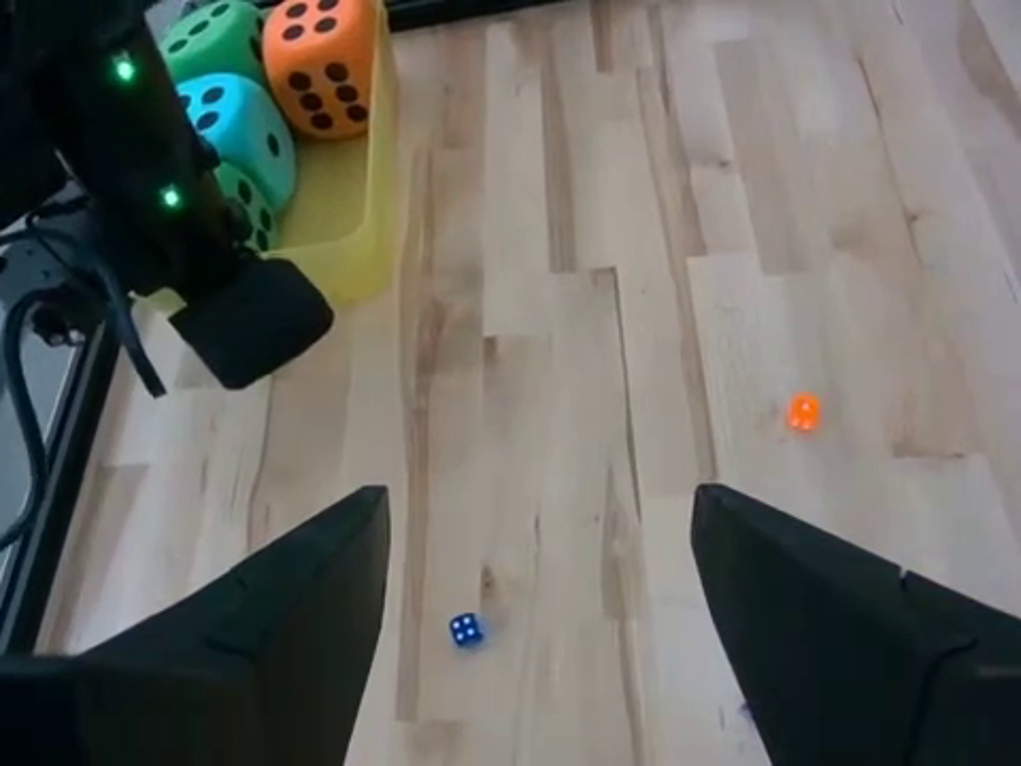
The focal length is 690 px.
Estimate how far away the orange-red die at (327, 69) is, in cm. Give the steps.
Real size: about 7.5 cm
Edge pixels: (266, 69), (371, 69)
Size in the image = 371 - 266 = 105 px
Distance from the camera = focal length * real size / size in the image = 690 * 7.5 / 105 = 49.3 cm
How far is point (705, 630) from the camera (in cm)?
33.7
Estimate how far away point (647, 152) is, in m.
0.483
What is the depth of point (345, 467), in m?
0.419
